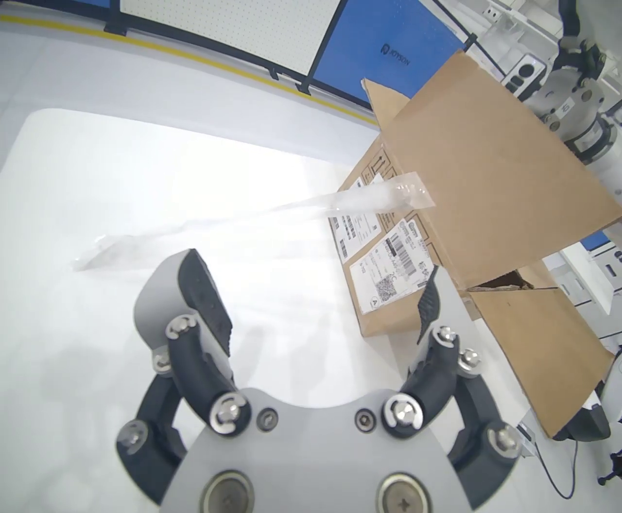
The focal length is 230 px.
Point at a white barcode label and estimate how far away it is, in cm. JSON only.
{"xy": [396, 267], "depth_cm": 30.3}
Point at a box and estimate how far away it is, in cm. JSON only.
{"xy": [510, 193], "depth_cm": 20.2}
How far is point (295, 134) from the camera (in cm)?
178.2
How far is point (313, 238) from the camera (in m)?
0.39
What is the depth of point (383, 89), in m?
0.37
